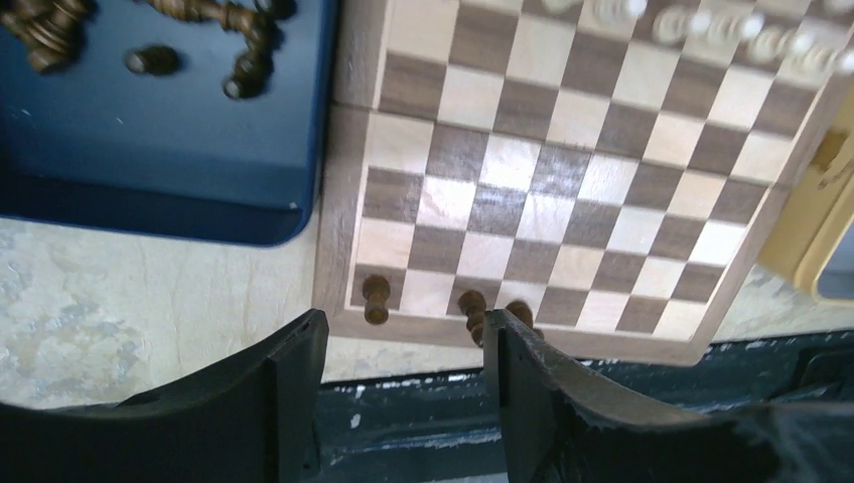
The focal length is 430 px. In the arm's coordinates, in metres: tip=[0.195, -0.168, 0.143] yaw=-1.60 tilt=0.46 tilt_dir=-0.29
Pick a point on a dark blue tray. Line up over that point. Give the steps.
Dark blue tray: pixel (137, 155)
Spot straight below the gripper: (395, 217)
Offset right in the image: about -0.141 m
Offset up in the image: about 0.035 m
Image right, in the arm's axes = (cos(yaw), sin(yaw)) = (cos(-1.60), sin(-1.60)) = (-0.029, -1.000)
Image up, in the arm's axes = (-sin(yaw), cos(yaw)) = (1.000, -0.029)
Move = offset right * image right + offset up * image up = -0.141 * (-0.029, -1.000) + 0.035 * (1.000, -0.029) = (0.039, 0.140) m
Target = tip + move = (0.195, -0.168) + (0.039, 0.140) = (0.234, -0.028) m
Distance to move = sqrt(0.039^2 + 0.140^2) = 0.145 m
Lined up before the move (within 0.02 m)? 0.145 >= 0.02, so no
